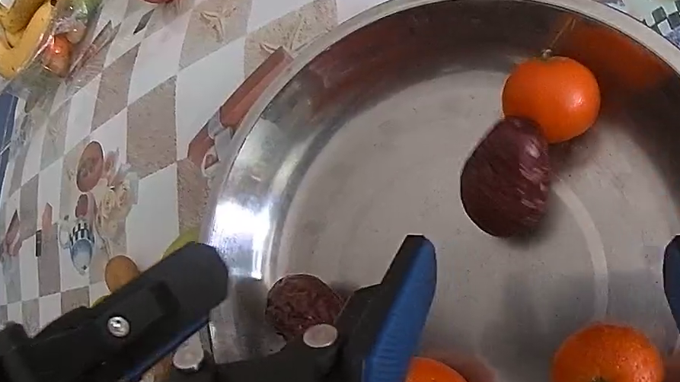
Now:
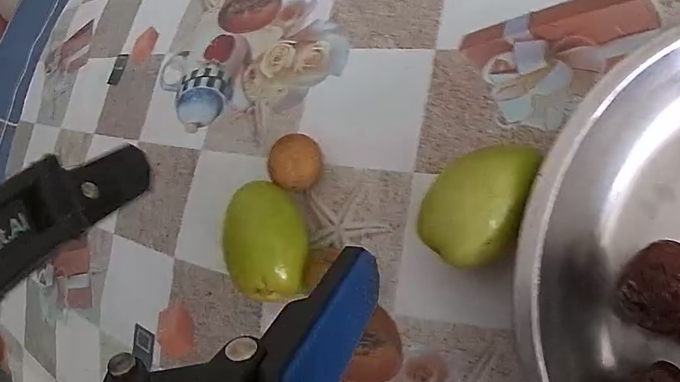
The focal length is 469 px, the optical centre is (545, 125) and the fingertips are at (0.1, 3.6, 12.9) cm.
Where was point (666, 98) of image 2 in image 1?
[301, 144]
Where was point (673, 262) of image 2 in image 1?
[278, 296]
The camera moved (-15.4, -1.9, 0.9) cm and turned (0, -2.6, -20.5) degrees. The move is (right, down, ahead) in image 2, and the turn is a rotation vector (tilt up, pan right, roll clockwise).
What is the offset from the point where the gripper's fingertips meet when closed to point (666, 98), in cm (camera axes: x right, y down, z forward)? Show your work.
Same point in image 1: (301, 144)
Lens distortion: too large to triangulate
Estimated depth ≈ 18.9 cm
Right of the camera = (x - centre x) * depth / focal length = (666 - 545) * 18.9 / 469 = 4.9 cm
Down from the camera = (y - centre y) * depth / focal length = (98 - 125) * 18.9 / 469 = -1.1 cm
Offset = (right, down, depth) - fingertips = (4.9, -1.1, 18.9) - (0.1, 3.6, 12.9) = (4.8, -4.7, 6.0) cm
Would closing now pinch that exact spot? no
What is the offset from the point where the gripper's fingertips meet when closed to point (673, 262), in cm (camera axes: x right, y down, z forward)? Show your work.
Same point in image 1: (278, 296)
Lens distortion: too large to triangulate
Estimated depth ≈ 14.8 cm
Right of the camera ≈ 4.3 cm
Down from the camera ≈ 4.6 cm
Offset = (right, down, depth) - fingertips = (4.3, 4.6, 14.8) - (0.1, 3.6, 12.9) = (4.2, 1.0, 1.9) cm
Would closing now pinch that exact spot? no
